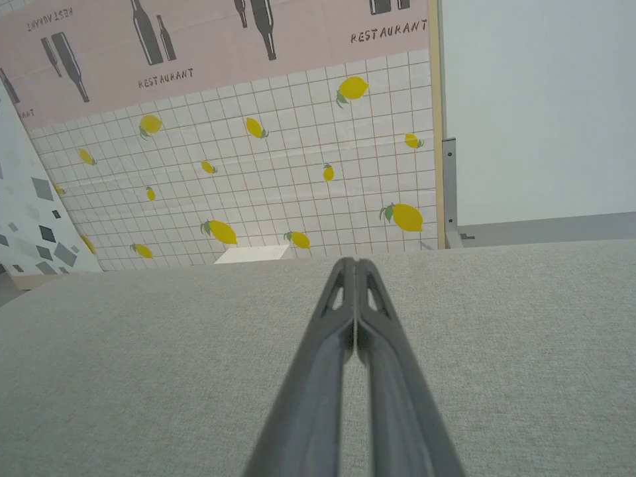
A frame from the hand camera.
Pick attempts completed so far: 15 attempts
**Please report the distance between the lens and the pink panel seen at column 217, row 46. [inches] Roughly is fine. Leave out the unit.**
33

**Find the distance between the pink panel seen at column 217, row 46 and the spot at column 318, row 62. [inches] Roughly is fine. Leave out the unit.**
10

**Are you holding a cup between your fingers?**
No, nothing is held.

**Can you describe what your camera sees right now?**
My gripper's two grey fingers point out over a bare grey surface, with a lemon-print grid backdrop, a pink strip showing bottles and the word RESTAURANT, and a plain pale panel behind it.

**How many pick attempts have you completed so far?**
15 attempts

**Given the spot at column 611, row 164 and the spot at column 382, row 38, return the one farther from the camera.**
spot at column 611, row 164

